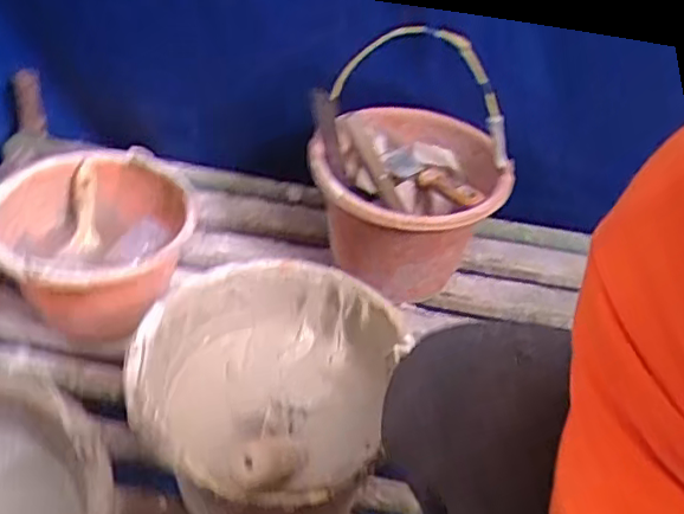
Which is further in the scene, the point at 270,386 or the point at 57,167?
the point at 57,167

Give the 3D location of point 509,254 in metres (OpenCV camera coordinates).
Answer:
(0.271, -0.005, 1.137)

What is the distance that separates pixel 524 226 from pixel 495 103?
34.2 centimetres

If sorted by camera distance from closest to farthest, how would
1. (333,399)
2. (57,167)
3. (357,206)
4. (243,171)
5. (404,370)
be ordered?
(404,370)
(333,399)
(357,206)
(57,167)
(243,171)

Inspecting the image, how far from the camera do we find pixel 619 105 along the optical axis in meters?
1.09

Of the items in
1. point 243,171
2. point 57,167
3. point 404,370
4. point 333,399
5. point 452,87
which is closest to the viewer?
point 404,370

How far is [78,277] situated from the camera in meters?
0.78

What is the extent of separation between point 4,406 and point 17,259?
21.2 centimetres

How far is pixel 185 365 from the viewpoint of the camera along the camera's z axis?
720 millimetres

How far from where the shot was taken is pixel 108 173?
962 mm

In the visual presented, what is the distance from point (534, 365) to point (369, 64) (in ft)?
1.97

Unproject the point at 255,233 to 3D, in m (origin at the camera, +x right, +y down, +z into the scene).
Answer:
(-0.139, -0.037, 1.126)

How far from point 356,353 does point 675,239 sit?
501mm

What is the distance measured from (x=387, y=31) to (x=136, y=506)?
628mm

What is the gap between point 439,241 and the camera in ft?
3.00

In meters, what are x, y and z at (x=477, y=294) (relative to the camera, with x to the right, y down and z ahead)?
(0.201, 0.055, 1.041)

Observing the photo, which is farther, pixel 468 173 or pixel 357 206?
pixel 468 173

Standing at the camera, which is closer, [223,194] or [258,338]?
[258,338]

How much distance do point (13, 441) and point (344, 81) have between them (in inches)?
22.15

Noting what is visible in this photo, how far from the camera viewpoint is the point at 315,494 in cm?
51.6

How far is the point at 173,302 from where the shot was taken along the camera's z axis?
695mm

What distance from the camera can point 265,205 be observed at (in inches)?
45.88

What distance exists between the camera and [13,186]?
0.92 metres
